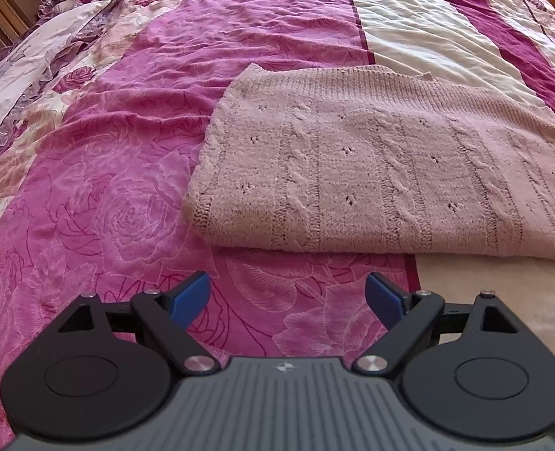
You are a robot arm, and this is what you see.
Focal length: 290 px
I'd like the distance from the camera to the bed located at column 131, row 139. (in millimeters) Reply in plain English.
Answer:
Relative to the camera, the bed located at column 131, row 139 sits at a depth of 292 mm.
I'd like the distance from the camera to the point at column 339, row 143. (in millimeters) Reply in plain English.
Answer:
Relative to the camera, the point at column 339, row 143 sits at a depth of 231 mm.
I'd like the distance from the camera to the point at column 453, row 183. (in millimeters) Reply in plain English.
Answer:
Relative to the camera, the point at column 453, row 183 sits at a depth of 195 mm.
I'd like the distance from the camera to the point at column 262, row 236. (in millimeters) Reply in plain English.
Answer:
Relative to the camera, the point at column 262, row 236 sits at a depth of 190 mm.
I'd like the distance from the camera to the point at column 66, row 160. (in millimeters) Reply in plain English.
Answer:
Relative to the camera, the point at column 66, row 160 sits at a depth of 284 mm.
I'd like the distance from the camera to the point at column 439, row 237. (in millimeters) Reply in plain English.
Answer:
Relative to the camera, the point at column 439, row 237 sits at a depth of 175 mm.
